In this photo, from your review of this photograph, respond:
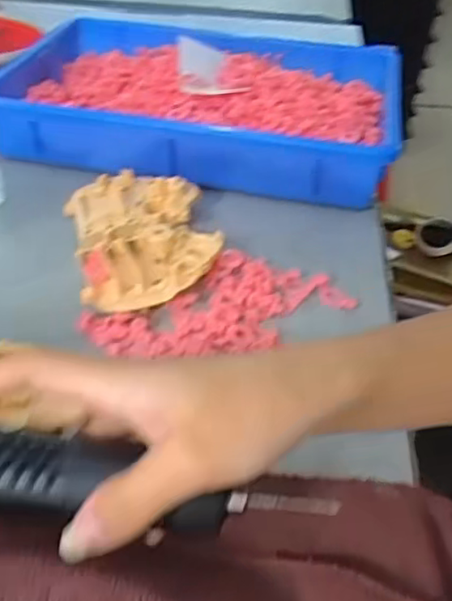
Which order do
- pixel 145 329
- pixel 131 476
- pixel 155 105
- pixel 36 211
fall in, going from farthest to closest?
pixel 155 105 → pixel 36 211 → pixel 145 329 → pixel 131 476

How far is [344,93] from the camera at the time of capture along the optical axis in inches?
24.04

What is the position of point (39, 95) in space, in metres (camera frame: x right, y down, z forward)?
(-0.185, -0.204, 0.608)

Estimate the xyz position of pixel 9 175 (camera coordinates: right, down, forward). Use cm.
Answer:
(-19.5, -11.3, 55.3)

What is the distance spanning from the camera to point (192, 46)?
647 mm

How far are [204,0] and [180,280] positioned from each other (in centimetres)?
179.5

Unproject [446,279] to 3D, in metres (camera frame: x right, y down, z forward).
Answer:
(0.450, -0.044, 1.286)

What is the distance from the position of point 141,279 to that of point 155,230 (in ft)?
0.16

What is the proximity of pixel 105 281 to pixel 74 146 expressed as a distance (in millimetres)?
174

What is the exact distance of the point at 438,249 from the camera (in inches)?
51.25

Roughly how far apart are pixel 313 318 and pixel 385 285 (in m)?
0.07

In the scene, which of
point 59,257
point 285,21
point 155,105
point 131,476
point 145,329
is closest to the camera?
point 131,476

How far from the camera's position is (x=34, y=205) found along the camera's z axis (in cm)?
52.4

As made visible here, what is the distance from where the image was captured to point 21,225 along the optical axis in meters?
0.51

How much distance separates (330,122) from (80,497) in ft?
1.37

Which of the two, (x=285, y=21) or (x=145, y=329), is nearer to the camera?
(x=145, y=329)

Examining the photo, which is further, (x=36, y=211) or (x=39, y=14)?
(x=39, y=14)

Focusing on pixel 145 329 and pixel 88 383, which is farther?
pixel 145 329

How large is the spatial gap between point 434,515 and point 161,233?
0.826 feet

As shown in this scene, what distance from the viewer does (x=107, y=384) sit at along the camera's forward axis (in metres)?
0.24

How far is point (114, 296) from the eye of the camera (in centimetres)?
41.1

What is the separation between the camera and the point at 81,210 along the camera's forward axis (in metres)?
0.48

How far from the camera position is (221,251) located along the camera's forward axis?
445 millimetres
